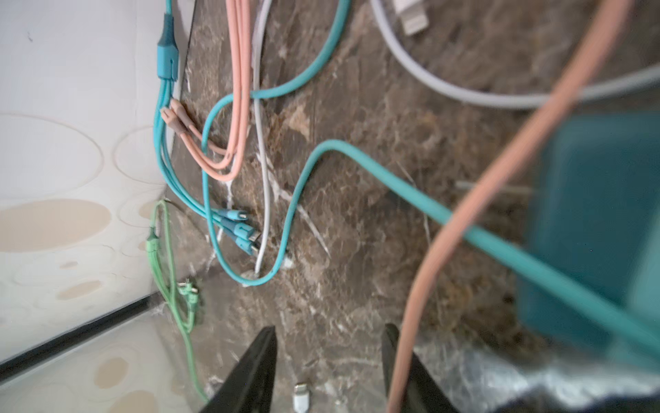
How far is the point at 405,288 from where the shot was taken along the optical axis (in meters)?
0.095

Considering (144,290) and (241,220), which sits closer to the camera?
(241,220)

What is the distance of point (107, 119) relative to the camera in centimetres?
21.6

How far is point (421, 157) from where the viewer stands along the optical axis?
0.079 metres

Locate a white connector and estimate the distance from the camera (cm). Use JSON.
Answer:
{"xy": [301, 397], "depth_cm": 16.3}

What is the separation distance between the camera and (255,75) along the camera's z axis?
0.120 metres

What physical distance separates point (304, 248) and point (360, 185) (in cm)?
5.3

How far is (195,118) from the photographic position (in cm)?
17.7

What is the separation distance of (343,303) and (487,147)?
0.092 meters

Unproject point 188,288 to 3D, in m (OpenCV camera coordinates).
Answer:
(-0.170, 0.095, 0.277)

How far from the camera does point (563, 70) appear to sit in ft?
0.177

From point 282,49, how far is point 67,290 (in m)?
0.578

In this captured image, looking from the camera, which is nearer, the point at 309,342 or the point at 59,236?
the point at 309,342

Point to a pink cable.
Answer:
(486, 184)

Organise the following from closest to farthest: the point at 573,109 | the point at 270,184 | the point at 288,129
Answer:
the point at 573,109
the point at 288,129
the point at 270,184

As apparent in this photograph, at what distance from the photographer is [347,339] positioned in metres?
0.126

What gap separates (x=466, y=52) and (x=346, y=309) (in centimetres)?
11.1

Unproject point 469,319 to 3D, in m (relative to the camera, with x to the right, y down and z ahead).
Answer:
(0.049, 0.038, 0.082)

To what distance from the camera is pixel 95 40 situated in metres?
0.167
